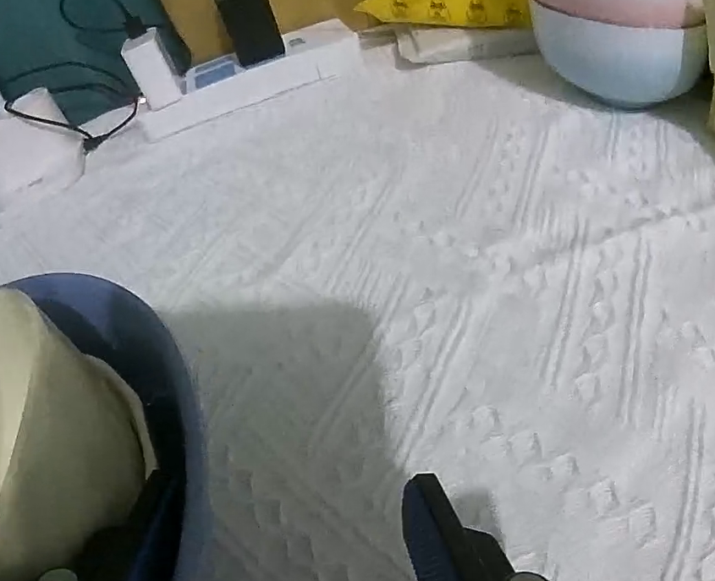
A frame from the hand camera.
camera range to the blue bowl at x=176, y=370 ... 11.4 centimetres
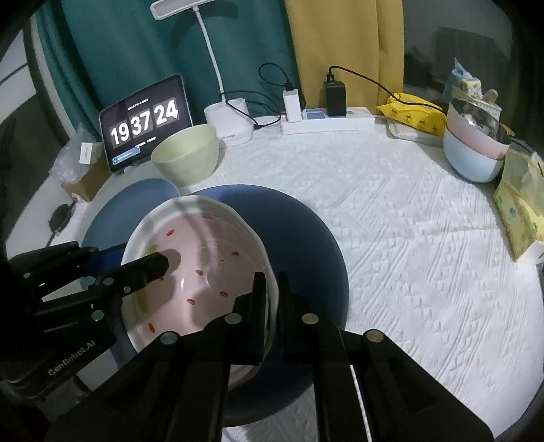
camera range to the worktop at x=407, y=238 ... 18.9 centimetres
